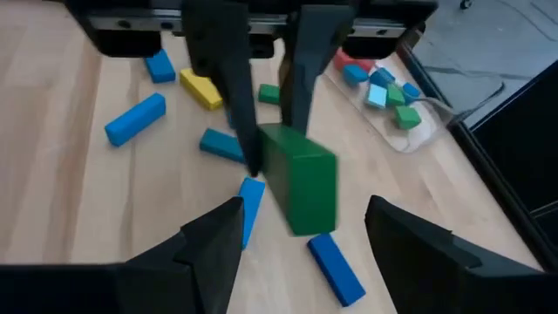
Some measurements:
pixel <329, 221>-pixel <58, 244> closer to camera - pixel <329, 221>
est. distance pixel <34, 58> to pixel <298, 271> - 42 centimeters
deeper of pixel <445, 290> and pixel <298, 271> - pixel <298, 271>
